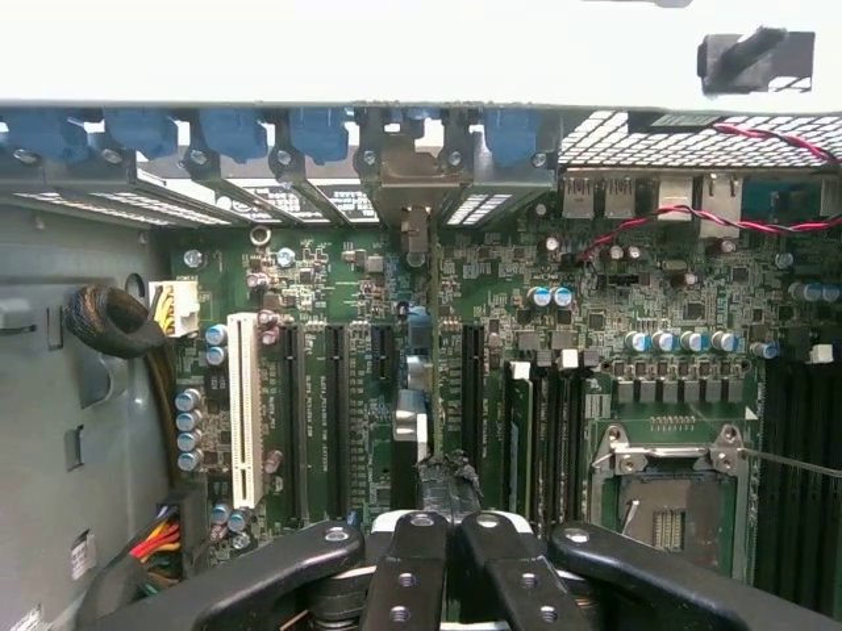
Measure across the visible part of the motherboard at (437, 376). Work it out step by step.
True size ≈ 27.4 cm
Edges: (178, 367), (765, 388)
Size in pixels = sqrt((765 - 178)^2 + (388 - 367)^2) = 587 px
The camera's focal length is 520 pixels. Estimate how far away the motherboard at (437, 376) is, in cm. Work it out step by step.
Depth = focal length * true size / size in pixels = 520 * 27.4 / 587 = 24.3 cm
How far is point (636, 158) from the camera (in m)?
0.188
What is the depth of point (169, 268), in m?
0.237
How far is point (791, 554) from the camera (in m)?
0.247
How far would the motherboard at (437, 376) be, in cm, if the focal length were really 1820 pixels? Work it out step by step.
Depth = focal length * true size / size in pixels = 1820 * 27.4 / 587 = 85.0 cm
